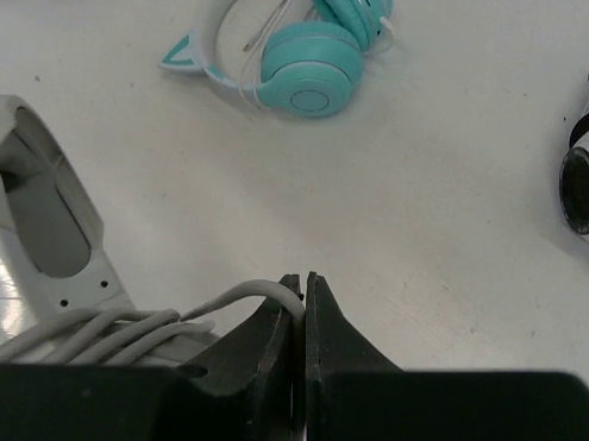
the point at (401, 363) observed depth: 37.4 centimeters
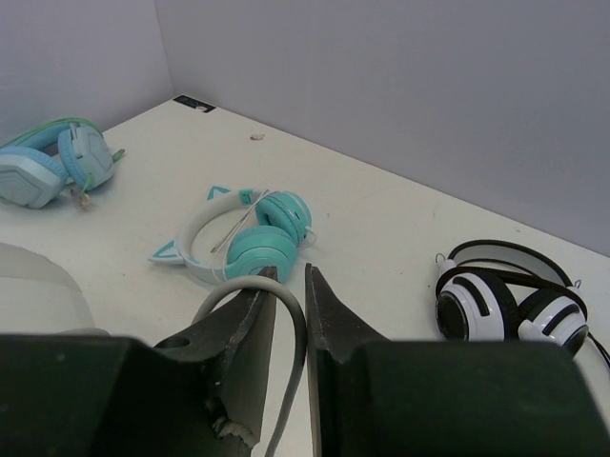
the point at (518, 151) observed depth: 54.9 centimeters
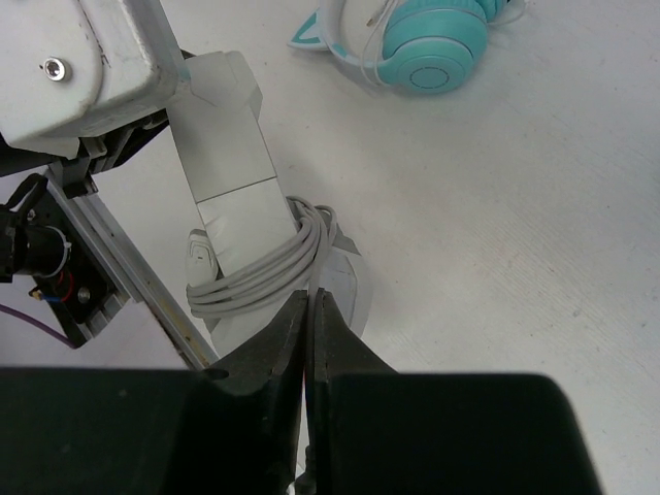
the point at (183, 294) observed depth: 46.2 centimeters
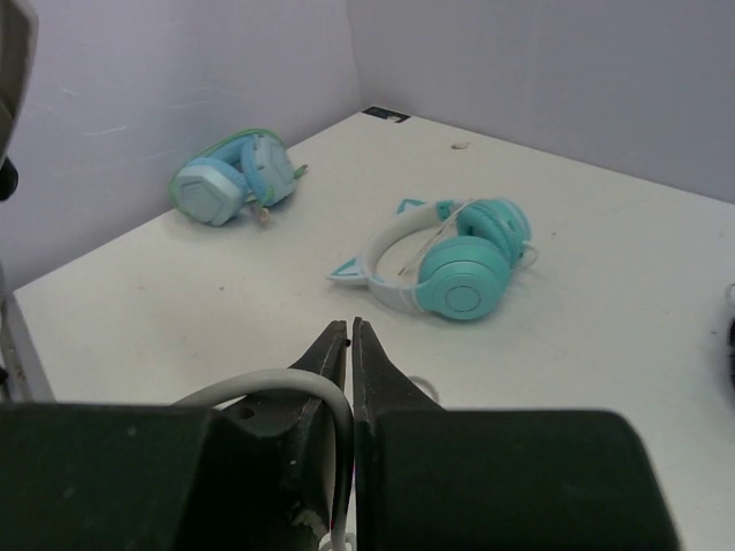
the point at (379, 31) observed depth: 79.6 centimeters
